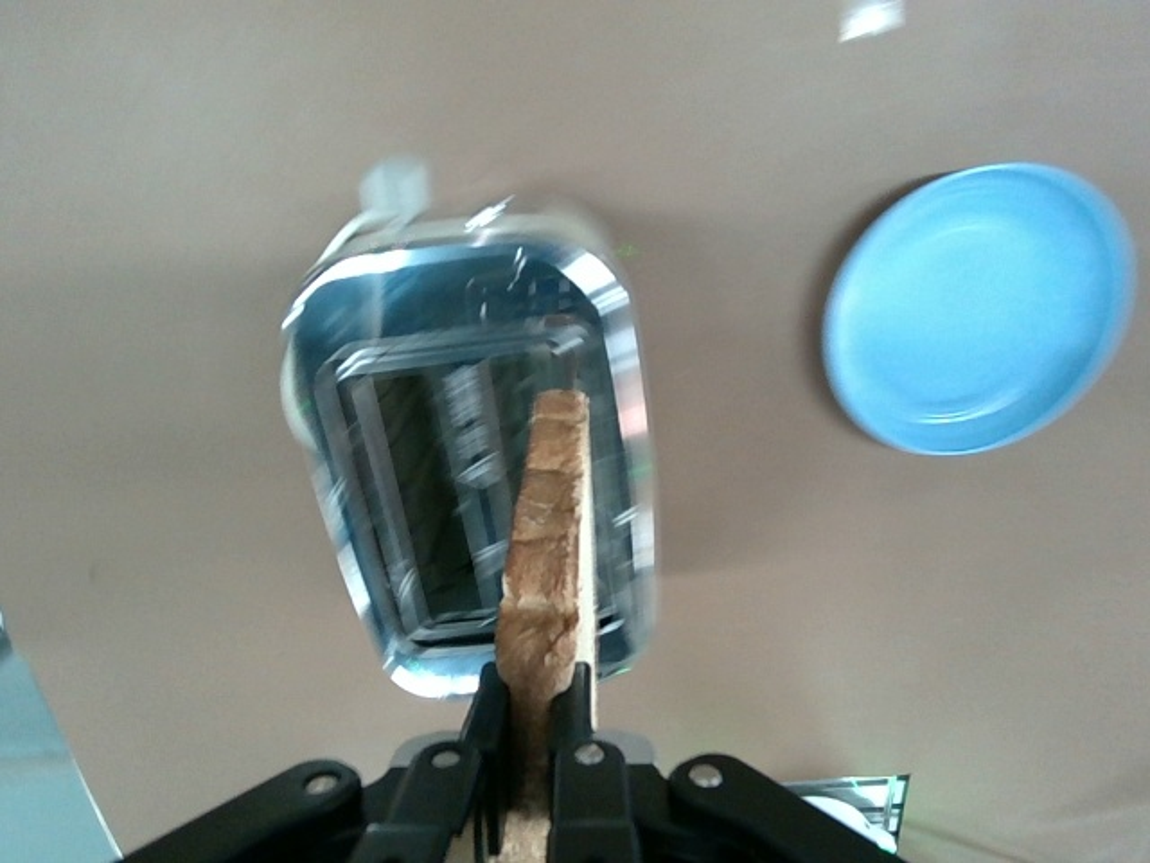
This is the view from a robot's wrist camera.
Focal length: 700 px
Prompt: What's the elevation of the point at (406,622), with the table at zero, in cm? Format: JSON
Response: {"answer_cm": 18.2}

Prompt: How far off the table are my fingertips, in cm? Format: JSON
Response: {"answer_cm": 34.8}

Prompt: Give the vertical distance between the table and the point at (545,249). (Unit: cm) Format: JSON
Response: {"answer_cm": 18.1}

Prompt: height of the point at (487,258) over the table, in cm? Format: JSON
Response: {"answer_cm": 18.2}

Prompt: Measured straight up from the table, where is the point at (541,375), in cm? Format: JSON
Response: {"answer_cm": 17.9}

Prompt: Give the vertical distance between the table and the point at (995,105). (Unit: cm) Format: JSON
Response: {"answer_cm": 0.0}

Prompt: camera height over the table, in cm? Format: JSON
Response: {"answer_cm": 47.5}

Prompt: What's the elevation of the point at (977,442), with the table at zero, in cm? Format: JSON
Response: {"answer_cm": 1.8}

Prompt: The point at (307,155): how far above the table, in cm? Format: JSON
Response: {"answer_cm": 0.0}

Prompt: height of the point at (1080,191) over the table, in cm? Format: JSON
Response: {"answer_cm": 2.1}

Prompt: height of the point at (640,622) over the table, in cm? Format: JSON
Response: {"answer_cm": 17.6}

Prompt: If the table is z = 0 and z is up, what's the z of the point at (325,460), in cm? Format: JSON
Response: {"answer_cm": 18.4}

